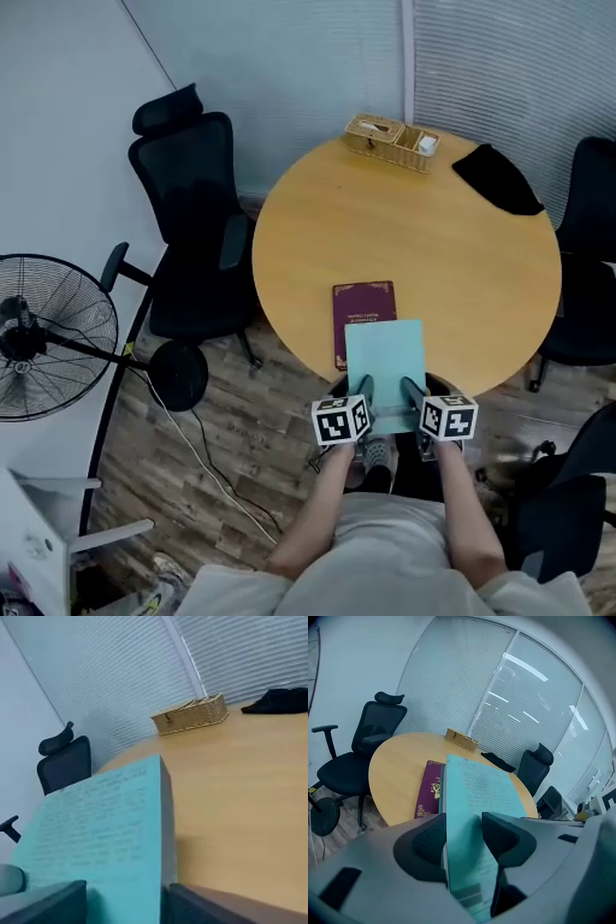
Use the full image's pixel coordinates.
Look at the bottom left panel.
depth order the surface at x=140, y=710 vs the surface at x=177, y=765 - farther = The surface at x=140, y=710.
direct distance the surface at x=140, y=710–the surface at x=81, y=636 = 56.0cm.
depth of the surface at x=81, y=636 = 91.5cm.
